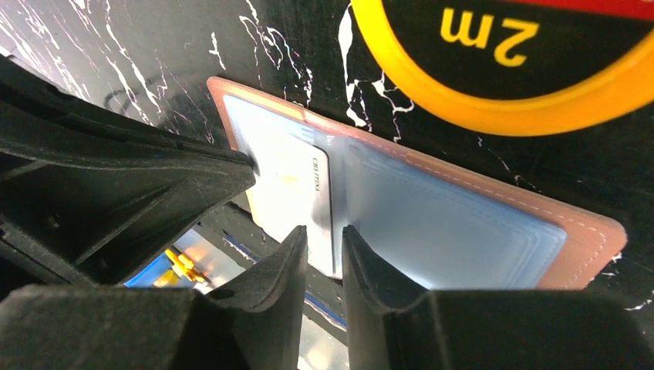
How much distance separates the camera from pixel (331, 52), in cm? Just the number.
10.1

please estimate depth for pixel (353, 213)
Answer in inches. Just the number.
5.5

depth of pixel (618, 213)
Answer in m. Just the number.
0.079

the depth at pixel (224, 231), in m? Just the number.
0.342

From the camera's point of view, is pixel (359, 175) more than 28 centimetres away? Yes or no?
no

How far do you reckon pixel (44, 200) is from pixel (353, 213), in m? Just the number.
0.111

